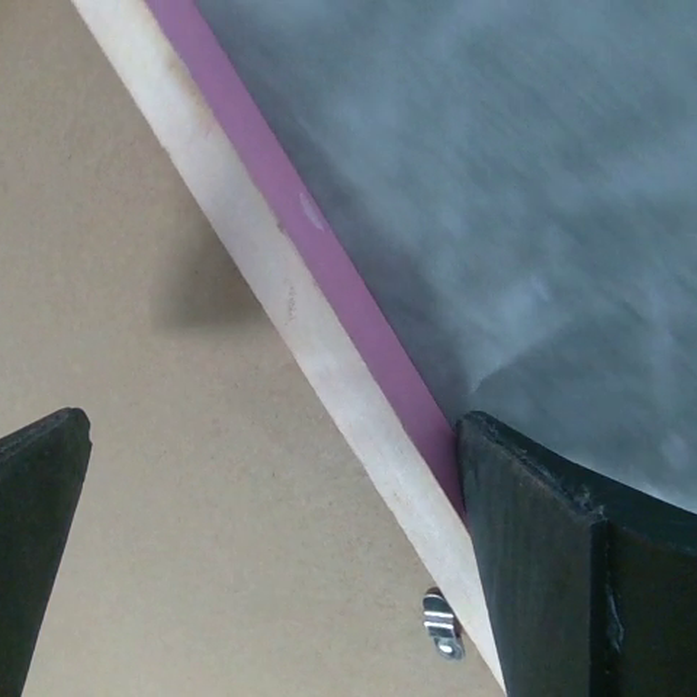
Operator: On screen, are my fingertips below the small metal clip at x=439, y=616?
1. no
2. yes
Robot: 1
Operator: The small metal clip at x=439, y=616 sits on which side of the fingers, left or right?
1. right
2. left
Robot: 1
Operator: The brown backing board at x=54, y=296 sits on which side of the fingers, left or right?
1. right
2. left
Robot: 2
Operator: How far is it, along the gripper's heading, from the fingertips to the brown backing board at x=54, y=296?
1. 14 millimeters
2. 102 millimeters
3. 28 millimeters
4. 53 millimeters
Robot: 4
